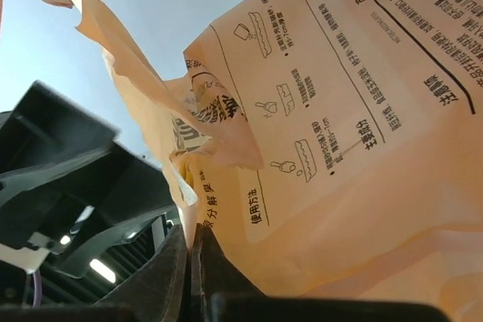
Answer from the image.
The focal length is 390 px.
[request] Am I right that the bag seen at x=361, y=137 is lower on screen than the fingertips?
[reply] no
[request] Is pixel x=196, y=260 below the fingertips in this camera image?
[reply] yes
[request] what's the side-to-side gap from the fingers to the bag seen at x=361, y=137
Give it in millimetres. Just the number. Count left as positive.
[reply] -71
